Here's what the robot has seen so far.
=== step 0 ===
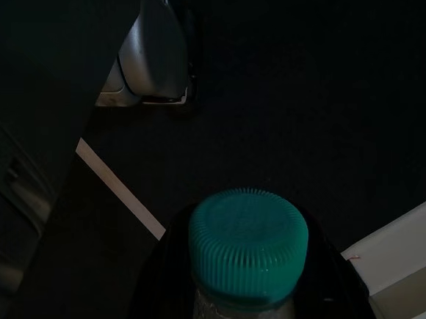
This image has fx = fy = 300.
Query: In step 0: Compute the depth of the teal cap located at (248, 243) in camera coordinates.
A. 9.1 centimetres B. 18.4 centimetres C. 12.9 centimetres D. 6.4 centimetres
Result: D.
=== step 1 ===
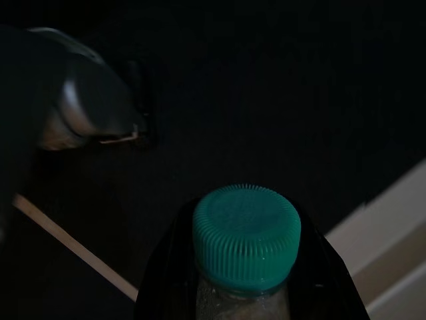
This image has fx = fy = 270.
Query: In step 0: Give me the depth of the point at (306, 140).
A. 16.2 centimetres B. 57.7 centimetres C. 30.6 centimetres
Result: B.
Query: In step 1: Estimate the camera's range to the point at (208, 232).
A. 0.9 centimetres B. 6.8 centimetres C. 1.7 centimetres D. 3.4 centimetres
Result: B.
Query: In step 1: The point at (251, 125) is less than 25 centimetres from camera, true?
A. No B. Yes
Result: A.
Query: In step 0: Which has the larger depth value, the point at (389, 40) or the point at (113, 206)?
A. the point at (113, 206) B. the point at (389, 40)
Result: A.
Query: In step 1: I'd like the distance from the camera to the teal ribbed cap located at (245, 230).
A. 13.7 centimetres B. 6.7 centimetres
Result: B.
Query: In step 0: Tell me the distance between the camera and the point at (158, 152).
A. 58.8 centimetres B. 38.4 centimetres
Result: A.
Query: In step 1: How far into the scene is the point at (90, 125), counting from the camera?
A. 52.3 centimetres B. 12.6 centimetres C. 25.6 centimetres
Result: C.
